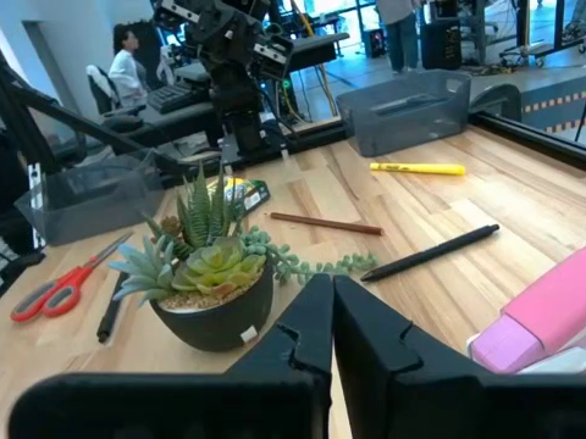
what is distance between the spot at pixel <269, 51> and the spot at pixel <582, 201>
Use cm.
Approx. 42.1 centimetres
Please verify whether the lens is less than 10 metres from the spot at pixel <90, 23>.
Yep
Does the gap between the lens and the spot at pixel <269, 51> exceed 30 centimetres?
Yep
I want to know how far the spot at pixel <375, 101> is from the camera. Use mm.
Approx. 721 millimetres
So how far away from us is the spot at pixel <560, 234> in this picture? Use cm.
Approx. 35.6 centimetres
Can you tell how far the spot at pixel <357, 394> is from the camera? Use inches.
Approx. 3.1 inches
